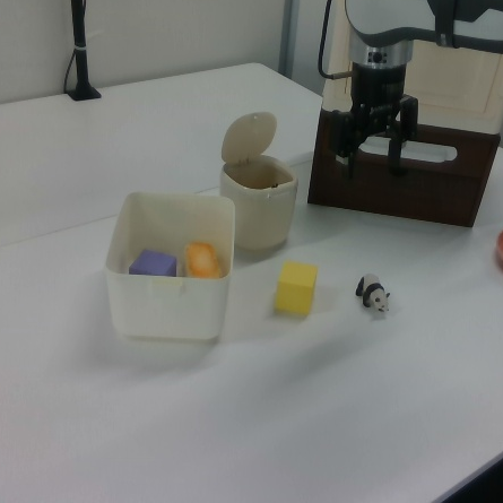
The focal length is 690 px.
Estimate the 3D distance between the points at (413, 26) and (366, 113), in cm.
23.1
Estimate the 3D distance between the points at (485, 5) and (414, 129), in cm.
35.5
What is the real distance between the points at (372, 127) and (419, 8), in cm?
26.0
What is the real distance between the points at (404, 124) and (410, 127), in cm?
2.0
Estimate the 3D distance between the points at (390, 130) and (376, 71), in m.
0.113
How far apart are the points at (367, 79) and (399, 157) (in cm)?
15.5
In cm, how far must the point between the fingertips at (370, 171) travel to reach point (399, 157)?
5.0
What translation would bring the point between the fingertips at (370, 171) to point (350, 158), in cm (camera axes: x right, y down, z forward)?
-3.4, -1.4, -4.6
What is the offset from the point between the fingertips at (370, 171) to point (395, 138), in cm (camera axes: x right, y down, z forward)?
3.7, -4.9, 0.0
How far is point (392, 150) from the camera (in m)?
1.042
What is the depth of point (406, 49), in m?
0.910
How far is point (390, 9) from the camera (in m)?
0.749
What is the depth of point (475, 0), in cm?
68.5
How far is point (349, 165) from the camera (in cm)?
99.1
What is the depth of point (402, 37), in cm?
76.4
